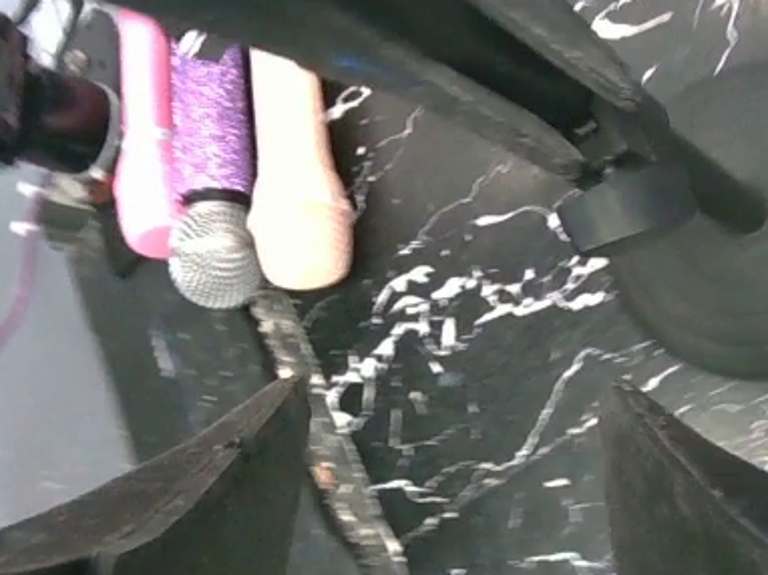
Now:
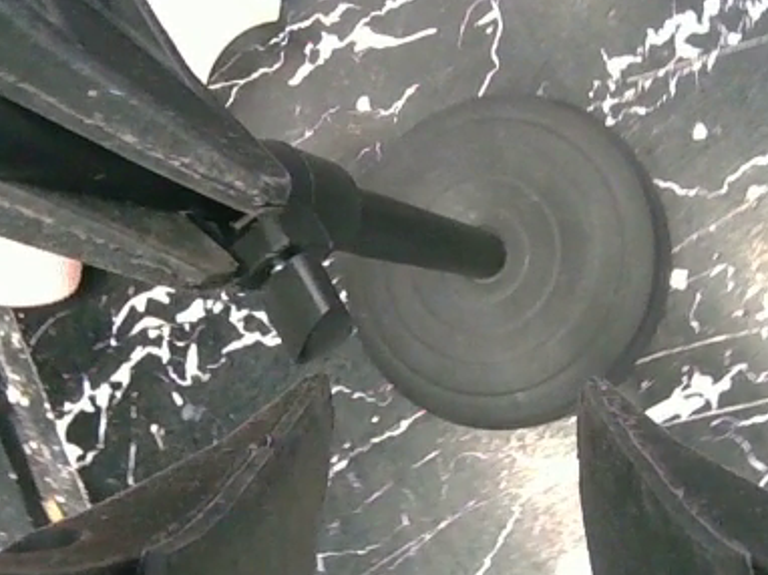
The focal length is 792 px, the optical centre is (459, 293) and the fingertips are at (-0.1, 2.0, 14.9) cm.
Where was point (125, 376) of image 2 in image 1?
[388, 349]
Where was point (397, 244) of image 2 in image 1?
[688, 179]
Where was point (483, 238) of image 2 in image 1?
[749, 194]
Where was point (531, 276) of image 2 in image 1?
out of view
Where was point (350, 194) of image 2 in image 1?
[664, 122]
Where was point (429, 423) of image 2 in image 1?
[682, 377]
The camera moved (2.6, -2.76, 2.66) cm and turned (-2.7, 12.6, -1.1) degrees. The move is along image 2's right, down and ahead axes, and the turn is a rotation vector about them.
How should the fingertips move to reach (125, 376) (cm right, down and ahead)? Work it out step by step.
Same point in image 1: (388, 349)
Lens distortion: small
Corrected for the turn = (388, 349) rotated by (2.7, -12.6, 1.1) degrees = (205, 310)
Parallax in x = 205 - 125 = 80 px
Pixels from centre = 205 - 459 = -254 px
Depth = (focal length × move right - pixels from centre × move ahead) / parallax = (792 × 2.6 - (-254) × 2.66) / 80 = (2059.2 - (-675.64)) / 80 = 2734.84 / 80 = 34.2 cm
Right of the camera = (x - centre x) × depth / focal length = (125 - 459) × 34.2 / 792 = -14.4 cm
Down from the camera = (y - centre y) × depth / focal length = (376 - 293) × 34.2 / 792 = 3.6 cm
Offset = (right, down, depth) - fingertips = (-14.4, 3.6, 34.2) - (-0.1, 2.0, 14.9) = (-14.3, 1.6, 19.3) cm
Is that point where the fingertips would close? no
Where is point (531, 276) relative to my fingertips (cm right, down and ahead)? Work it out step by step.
Same point in image 1: out of view, so can't triangulate
Depth ≈ 26.9 cm
Right of the camera = (x - centre x) × depth / focal length = (531 - 459) × 26.9 / 792 = 2.4 cm
Down from the camera = (y - centre y) × depth / focal length = (276 - 293) × 26.9 / 792 = -0.6 cm
Offset = (right, down, depth) - fingertips = (2.4, -0.6, 26.9) - (-0.1, 2.0, 14.9) = (2.5, -2.6, 12.0) cm
Is that point where the fingertips would close? no
